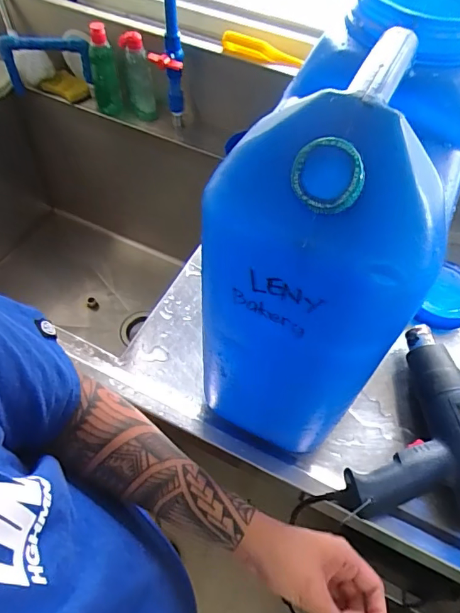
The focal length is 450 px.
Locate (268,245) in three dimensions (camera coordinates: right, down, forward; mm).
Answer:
(25, -40, 295)

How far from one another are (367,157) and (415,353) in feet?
1.321

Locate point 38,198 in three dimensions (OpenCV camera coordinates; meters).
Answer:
(-0.494, -0.277, 1.153)

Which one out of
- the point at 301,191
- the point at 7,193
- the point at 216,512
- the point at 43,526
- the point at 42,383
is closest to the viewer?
the point at 301,191

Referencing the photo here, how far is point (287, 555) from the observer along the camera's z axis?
37.9 centimetres

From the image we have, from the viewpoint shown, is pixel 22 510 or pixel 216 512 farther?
pixel 216 512

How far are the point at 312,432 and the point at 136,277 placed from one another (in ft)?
2.587

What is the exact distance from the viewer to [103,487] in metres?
0.419

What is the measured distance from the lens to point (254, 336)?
36.8 centimetres

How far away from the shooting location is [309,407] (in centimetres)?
43.5

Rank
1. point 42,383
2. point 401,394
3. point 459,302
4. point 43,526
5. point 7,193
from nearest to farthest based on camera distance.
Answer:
point 43,526 → point 42,383 → point 401,394 → point 459,302 → point 7,193

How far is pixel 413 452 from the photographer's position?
1.735ft

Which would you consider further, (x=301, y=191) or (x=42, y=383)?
(x=42, y=383)

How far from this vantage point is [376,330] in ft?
1.018

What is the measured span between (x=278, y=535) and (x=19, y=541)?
0.228 metres

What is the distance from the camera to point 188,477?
16.10 inches

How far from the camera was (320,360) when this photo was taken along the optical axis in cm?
35.2

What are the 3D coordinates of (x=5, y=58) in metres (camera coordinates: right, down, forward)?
(-0.437, -0.485, 0.874)

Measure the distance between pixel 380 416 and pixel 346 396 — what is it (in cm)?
21.2

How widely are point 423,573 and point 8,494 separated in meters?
1.055

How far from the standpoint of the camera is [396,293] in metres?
0.278

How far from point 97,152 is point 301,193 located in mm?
877

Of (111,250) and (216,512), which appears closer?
(216,512)
